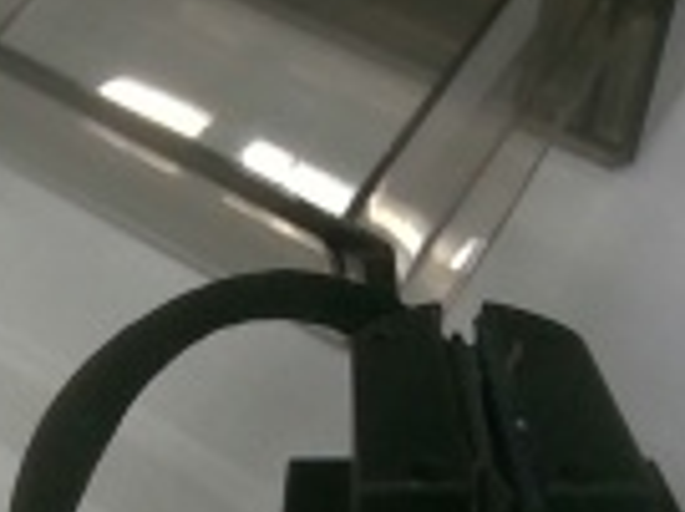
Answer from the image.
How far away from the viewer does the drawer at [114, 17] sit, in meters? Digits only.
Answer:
0.22
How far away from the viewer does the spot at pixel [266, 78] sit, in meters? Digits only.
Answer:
0.20
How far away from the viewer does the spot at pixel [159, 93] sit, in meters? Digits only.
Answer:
0.20
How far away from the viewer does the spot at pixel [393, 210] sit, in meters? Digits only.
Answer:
0.12
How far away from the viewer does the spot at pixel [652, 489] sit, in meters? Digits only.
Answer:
0.08
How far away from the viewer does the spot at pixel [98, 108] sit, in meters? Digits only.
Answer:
0.12
